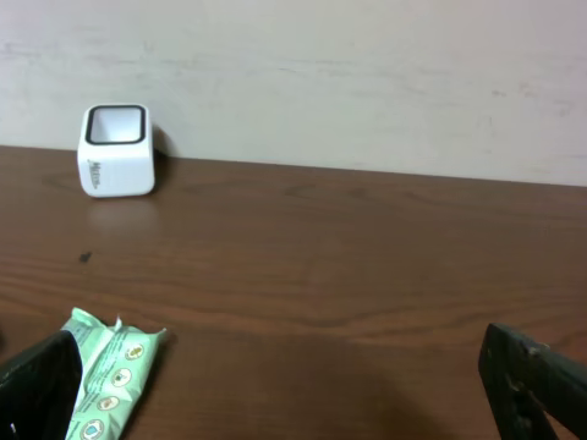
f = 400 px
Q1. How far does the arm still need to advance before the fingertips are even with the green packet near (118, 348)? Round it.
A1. 13 centimeters

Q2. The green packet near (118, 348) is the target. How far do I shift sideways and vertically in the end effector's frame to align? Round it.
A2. left 11 centimeters / down 12 centimeters

